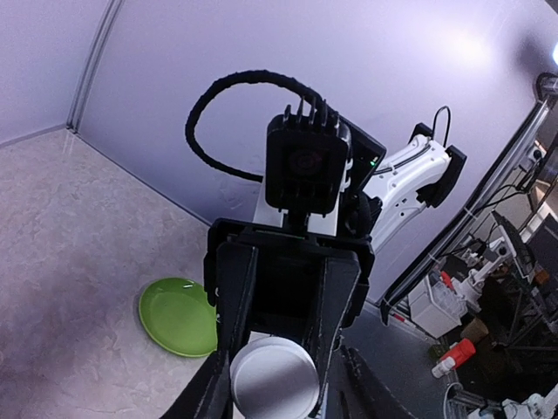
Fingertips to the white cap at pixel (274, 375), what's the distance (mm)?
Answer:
approx. 8 mm
